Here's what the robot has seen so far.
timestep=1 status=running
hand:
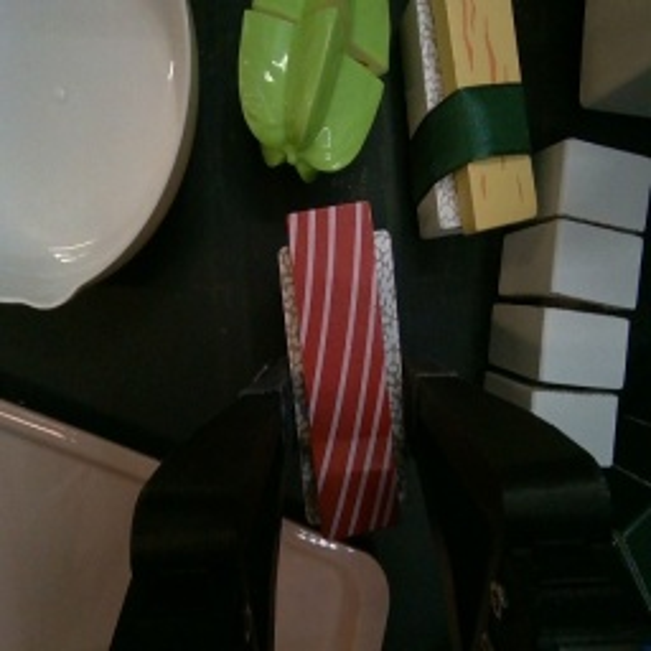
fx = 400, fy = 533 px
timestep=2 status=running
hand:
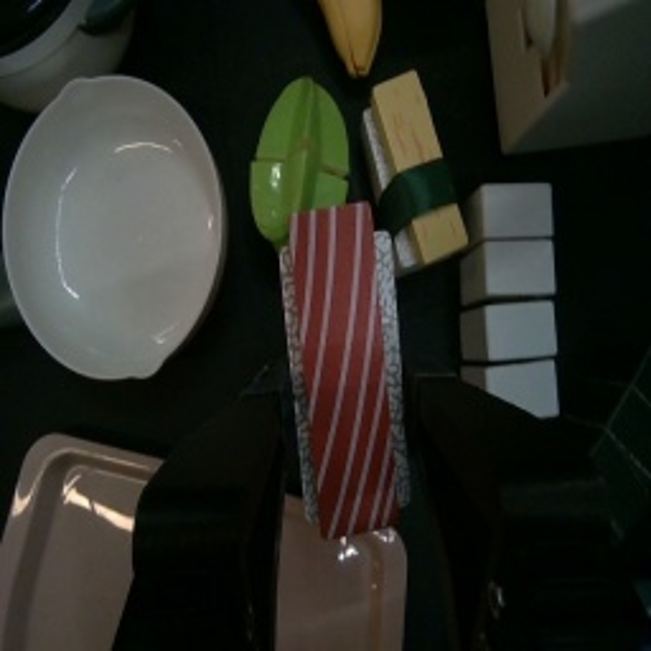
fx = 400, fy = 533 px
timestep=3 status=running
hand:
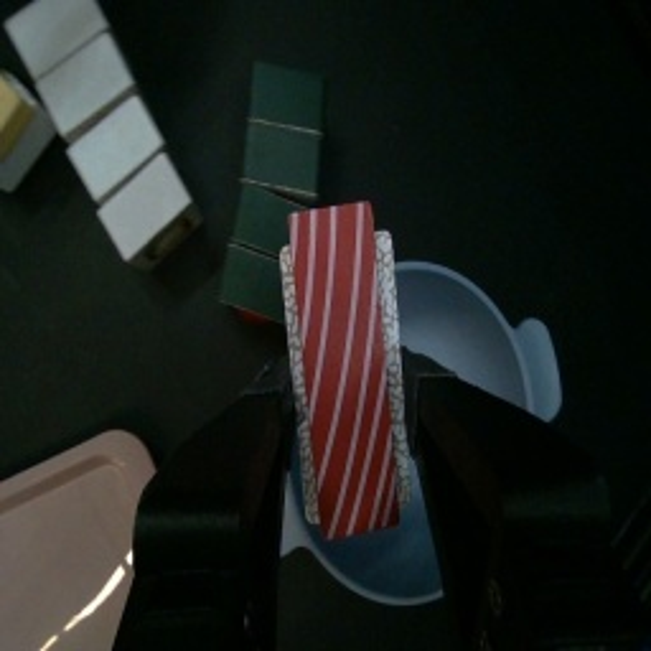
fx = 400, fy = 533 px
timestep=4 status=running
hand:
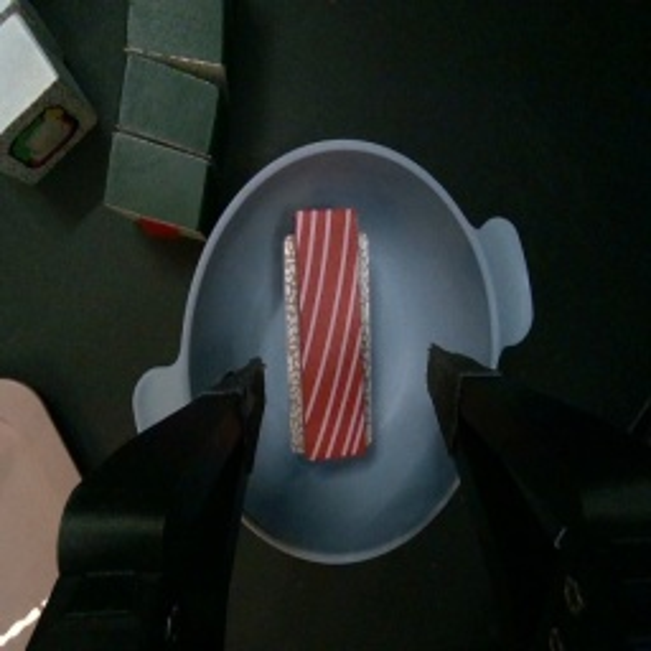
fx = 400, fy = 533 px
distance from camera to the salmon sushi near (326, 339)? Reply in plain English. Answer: 17.8 cm, roughly.
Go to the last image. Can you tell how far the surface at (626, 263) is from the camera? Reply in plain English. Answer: It's 22.1 cm away.
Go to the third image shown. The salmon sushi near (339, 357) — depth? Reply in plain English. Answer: About 11.6 cm.
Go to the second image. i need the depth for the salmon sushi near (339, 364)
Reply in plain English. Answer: Approximately 11.6 cm.
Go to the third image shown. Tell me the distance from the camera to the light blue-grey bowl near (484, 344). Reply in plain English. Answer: The camera is 21.0 cm from the light blue-grey bowl near (484, 344).
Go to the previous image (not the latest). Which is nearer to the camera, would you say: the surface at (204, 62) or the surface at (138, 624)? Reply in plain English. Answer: The surface at (138, 624) is in front.
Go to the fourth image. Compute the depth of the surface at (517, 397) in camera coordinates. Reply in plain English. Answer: Close to 10.1 cm.
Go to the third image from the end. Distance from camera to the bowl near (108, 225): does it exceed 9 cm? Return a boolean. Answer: True
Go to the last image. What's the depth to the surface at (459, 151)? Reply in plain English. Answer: The depth is 20.5 cm.
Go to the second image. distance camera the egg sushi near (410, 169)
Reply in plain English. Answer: Roughly 21.2 cm.
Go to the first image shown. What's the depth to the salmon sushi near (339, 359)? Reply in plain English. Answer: Maybe 11.6 cm.
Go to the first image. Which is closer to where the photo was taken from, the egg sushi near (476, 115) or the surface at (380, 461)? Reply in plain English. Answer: The surface at (380, 461) is closer.
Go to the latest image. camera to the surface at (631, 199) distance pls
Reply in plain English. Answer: Roughly 22.0 cm from the viewpoint.
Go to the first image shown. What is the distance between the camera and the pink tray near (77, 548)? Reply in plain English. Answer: Around 16.2 cm.
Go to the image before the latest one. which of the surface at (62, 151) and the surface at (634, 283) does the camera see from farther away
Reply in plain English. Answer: The surface at (634, 283) is further.
